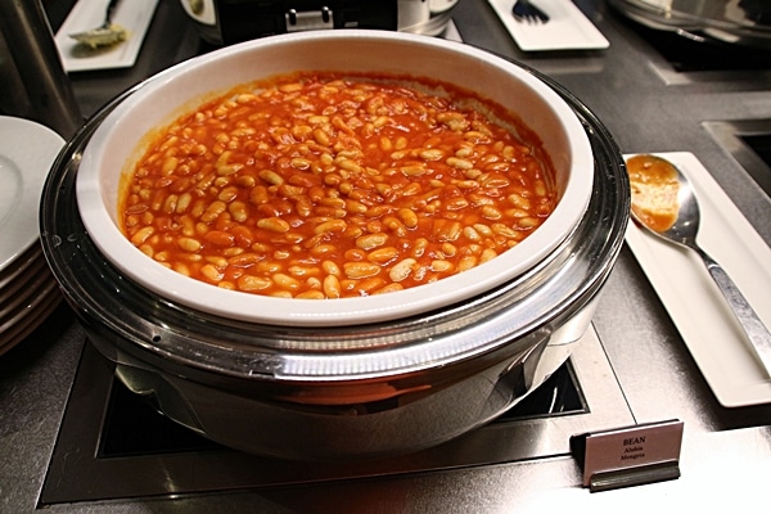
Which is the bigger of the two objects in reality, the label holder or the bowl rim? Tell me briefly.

That's the bowl rim.

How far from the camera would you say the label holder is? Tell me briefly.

It's about 710 mm away.

